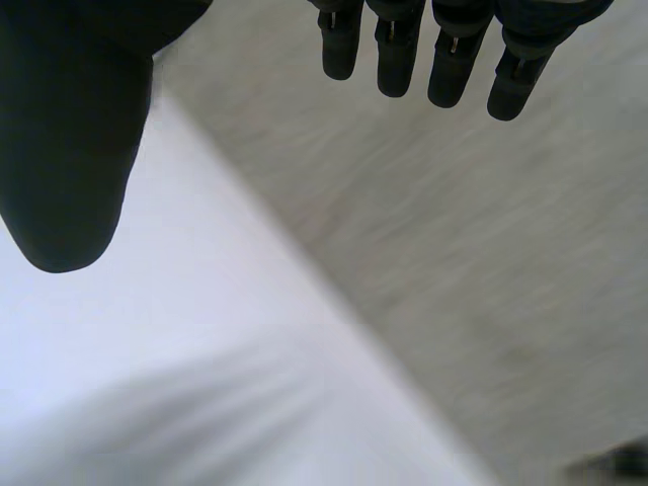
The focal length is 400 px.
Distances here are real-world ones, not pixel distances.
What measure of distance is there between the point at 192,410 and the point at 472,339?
471mm

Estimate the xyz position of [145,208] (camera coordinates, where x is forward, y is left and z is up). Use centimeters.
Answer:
(43.7, 19.3, 3.5)

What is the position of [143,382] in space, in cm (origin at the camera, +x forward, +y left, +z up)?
(26.5, 11.8, -9.5)

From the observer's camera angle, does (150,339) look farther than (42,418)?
Yes

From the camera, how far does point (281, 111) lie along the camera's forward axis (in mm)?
794

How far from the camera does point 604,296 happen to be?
55.2 centimetres

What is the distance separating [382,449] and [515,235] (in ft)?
1.23

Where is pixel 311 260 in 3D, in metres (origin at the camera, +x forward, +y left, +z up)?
(0.739, 0.017, -0.039)

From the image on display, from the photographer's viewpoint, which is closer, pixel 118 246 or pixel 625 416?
pixel 118 246

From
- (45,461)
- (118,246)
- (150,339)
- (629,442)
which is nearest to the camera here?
(45,461)

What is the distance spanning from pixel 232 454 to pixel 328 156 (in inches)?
22.27

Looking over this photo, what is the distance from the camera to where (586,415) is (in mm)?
549

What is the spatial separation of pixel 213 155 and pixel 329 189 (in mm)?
250

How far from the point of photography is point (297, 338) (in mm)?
469

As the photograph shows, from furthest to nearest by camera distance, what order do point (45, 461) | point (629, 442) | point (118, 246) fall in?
point (629, 442), point (118, 246), point (45, 461)

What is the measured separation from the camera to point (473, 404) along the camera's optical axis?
0.61 m

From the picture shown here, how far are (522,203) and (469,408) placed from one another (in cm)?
32.6

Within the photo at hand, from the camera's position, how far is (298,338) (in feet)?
1.55

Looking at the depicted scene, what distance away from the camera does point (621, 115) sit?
0.56 metres

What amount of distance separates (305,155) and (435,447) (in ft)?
1.74

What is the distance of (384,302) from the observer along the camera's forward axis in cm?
67.9

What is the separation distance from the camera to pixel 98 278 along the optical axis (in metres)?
0.31

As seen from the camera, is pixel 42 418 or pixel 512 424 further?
pixel 512 424
